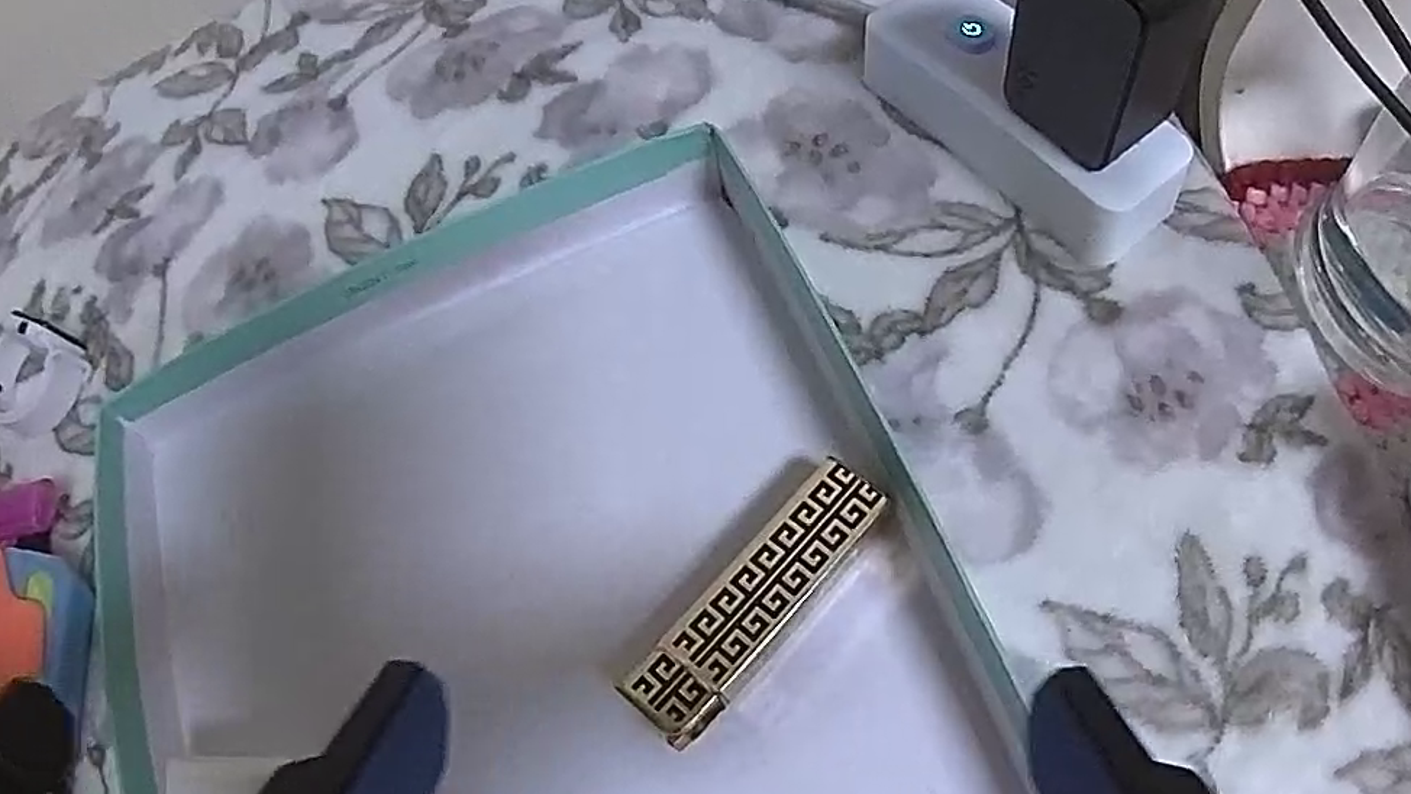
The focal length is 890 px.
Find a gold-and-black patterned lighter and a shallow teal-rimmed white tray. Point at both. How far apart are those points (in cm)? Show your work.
Gold-and-black patterned lighter: at (755, 599), depth ≈ 21.0 cm
Shallow teal-rimmed white tray: at (819, 342), depth ≈ 24.4 cm
Difference in the image plane ≈ 6.7 cm
Depth difference = 24.4 - 21.0 = 3.4 cm
Distance = √(difference in the image plane² + depth difference²) = √(6.7² + 3.4²) = 7.5 cm
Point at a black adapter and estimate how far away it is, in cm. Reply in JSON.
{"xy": [1104, 31], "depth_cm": 19.7}
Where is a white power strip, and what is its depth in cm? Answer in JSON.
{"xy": [1010, 135], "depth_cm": 25.4}
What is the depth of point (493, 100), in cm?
32.5
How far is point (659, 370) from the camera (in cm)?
25.9
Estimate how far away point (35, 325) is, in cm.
27.6
